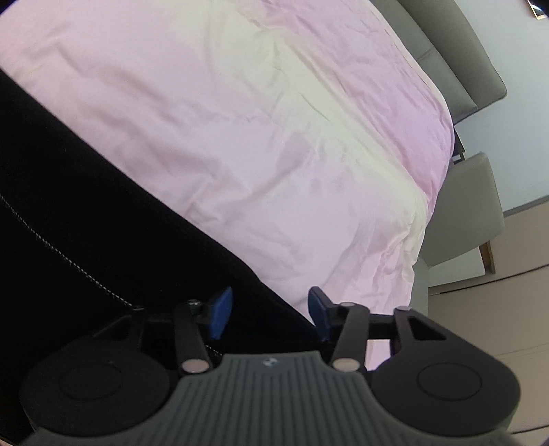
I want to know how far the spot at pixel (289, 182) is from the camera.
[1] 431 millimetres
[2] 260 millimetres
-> 2
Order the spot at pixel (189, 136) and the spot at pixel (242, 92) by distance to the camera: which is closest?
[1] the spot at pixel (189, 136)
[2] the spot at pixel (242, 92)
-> 1
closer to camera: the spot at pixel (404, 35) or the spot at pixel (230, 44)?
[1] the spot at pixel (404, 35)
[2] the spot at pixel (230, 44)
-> 2
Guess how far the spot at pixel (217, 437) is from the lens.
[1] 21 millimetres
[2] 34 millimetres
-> 2
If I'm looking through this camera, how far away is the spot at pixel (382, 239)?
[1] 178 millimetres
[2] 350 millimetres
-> 2
